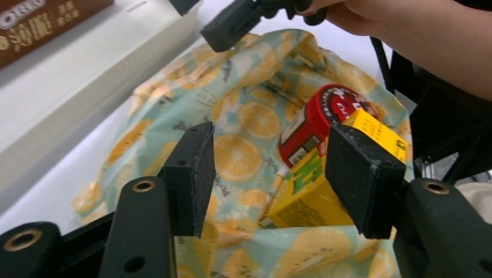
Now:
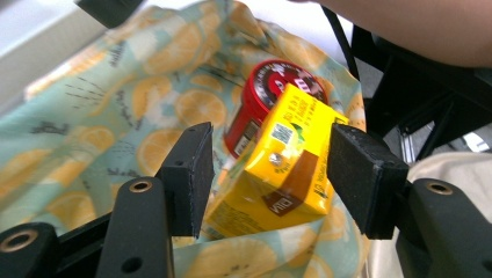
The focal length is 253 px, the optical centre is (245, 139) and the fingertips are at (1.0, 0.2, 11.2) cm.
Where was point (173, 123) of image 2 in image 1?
[236, 129]
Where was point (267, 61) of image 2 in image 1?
[329, 85]
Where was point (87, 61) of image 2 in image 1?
[208, 77]
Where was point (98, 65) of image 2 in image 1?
[215, 80]
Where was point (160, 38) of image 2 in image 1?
[254, 61]
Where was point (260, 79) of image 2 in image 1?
[324, 100]
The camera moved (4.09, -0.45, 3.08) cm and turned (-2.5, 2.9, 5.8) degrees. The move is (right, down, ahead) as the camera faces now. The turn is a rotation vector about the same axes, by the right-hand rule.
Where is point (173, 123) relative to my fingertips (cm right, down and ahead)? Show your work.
Match in image 1: (236, 129)
Lens distortion: small
Corrected for the turn = (236, 129) rotated by (2.5, -2.9, -5.8) degrees = (222, 120)
Shift in x = 222 − 173 = 49 px
Pixels from centre = 222 − 245 = -23 px
Depth = (focal length × move right − pixels from centre × move ahead) ÷ shift = (253 × 4.09 − (-23) × 3.08) ÷ 49 = (1034.77 − (-70.84)) ÷ 49 = 1105.61 ÷ 49 = 22.6 cm
Right of the camera = (x − centre x) × depth ÷ focal length = (173 − 245) × 22.6 ÷ 253 = -6.4 cm
Down from the camera = (y − centre y) × depth ÷ focal length = (123 − 139) × 22.6 ÷ 253 = -1.4 cm
Offset = (right, down, depth) − fingertips = (-6.4, -1.4, 22.6) − (1.0, 0.2, 11.2) = (-7.4, -1.6, 11.4) cm
Would the fingertips close on that exact spot? no
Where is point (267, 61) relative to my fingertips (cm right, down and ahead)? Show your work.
Match in image 1: (329, 85)
Lens distortion: small
Corrected for the turn = (329, 85) rotated by (2.5, -2.9, -5.8) degrees = (309, 67)
Shift in x = 309 − 267 = 42 px
Pixels from centre = 309 − 245 = 64 px
Depth = (focal length × move right − pixels from centre × move ahead) ÷ shift = (253 × 4.09 − 64 × 3.08) ÷ 42 = (1034.77 − 197.12) ÷ 42 = 837.65 ÷ 42 = 19.9 cm
Right of the camera = (x − centre x) × depth ÷ focal length = (267 − 245) × 19.9 ÷ 253 = 1.7 cm
Down from the camera = (y − centre y) × depth ÷ focal length = (61 − 139) × 19.9 ÷ 253 = -6.1 cm
Offset = (right, down, depth) − fingertips = (1.7, -6.1, 19.9) − (1.0, 0.2, 11.2) = (0.7, -6.3, 8.7) cm
Would the fingertips close on that exact spot? no
